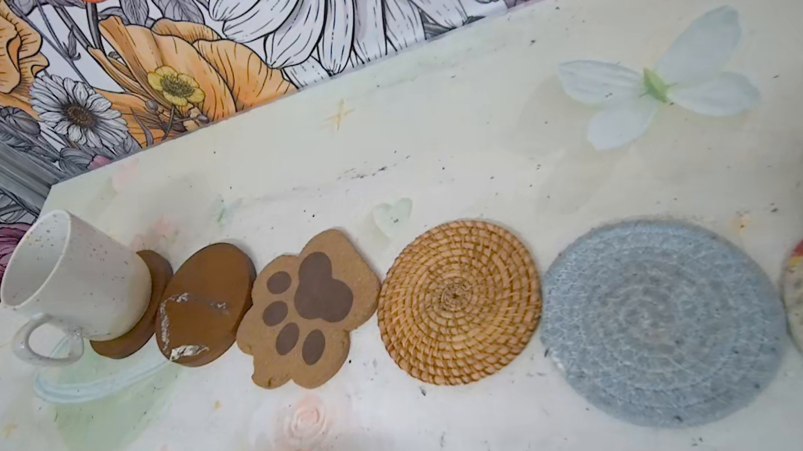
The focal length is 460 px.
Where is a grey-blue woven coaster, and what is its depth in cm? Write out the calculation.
Position in the image: (665, 323)
Opposite edges: (658, 426), (671, 221)
Size in the image = sqrt((671 - 658)^2 + (426 - 221)^2) = 205 px
True size ≈ 10.4 cm
Distance = focal length * true size / size in the image = 460 * 10.4 / 205 = 23.3 cm
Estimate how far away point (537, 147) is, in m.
0.322
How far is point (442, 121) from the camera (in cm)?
37.6
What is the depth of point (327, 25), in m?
0.455
